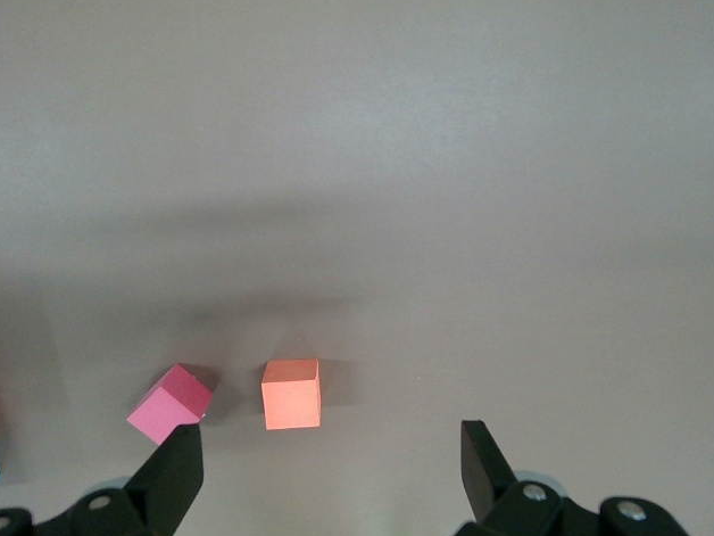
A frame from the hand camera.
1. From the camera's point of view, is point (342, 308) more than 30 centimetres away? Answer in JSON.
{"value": true}
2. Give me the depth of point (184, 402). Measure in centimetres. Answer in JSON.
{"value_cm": 49.9}
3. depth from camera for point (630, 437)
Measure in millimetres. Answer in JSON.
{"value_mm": 604}
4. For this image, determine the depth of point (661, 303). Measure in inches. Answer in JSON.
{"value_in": 21.9}
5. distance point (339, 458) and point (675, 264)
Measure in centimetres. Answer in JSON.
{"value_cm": 50.0}
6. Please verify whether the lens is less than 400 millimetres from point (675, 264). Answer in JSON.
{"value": false}
